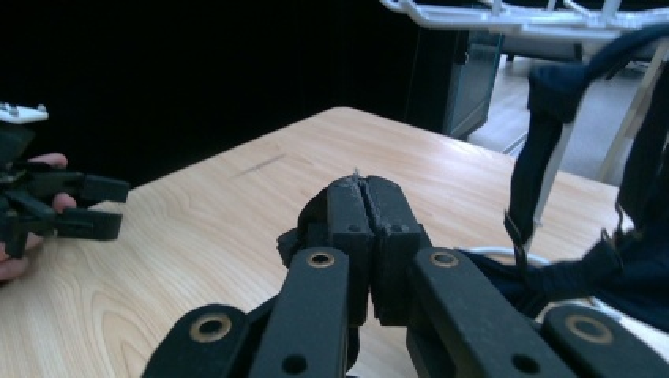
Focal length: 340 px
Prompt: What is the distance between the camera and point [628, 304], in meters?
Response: Maybe 0.128 m.

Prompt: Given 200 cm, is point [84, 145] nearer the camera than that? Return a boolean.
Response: true

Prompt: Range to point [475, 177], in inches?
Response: 16.6 in, roughly.

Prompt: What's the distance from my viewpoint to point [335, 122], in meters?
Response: About 0.585 m from the camera.

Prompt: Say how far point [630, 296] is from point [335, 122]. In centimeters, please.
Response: Somewhere around 49.4 cm.

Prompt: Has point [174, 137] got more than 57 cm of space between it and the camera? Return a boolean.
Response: true

